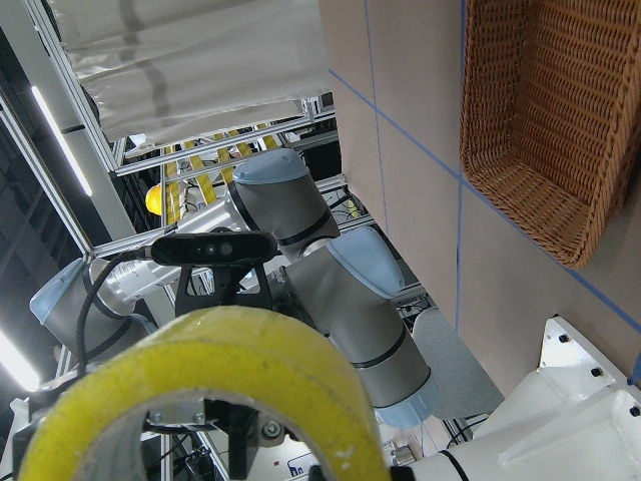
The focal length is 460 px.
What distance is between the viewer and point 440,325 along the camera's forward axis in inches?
51.51

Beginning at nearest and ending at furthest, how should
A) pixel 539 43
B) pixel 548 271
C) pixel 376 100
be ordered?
1. pixel 539 43
2. pixel 548 271
3. pixel 376 100

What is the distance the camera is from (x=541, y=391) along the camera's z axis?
0.68 meters

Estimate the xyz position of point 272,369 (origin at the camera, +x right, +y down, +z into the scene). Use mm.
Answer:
(-16, 44, 155)

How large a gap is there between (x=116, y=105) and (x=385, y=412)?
190.8cm

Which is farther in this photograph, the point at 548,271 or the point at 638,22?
the point at 548,271

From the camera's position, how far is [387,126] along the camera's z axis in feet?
3.60

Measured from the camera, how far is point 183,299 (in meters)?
0.35

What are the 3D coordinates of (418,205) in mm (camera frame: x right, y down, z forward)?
(223, -75, 1057)

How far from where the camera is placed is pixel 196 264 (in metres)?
0.33

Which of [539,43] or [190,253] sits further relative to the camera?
[539,43]

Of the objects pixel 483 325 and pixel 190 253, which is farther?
pixel 483 325

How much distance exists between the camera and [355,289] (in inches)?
16.24

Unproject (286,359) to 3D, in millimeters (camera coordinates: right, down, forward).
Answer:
(-11, 41, 157)

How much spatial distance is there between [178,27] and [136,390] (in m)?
1.96

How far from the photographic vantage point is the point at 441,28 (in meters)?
0.73

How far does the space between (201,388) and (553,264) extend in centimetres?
59.3

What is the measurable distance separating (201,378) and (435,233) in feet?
2.95

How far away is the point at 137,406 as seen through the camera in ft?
0.49

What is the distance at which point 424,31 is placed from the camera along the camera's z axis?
784 millimetres

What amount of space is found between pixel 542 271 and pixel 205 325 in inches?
23.79

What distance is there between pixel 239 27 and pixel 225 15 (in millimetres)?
68

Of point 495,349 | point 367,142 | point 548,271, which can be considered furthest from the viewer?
point 367,142
